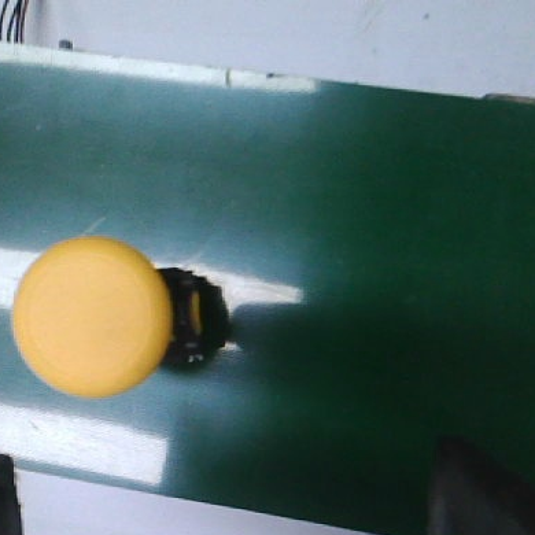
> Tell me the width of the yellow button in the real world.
1.3 inches
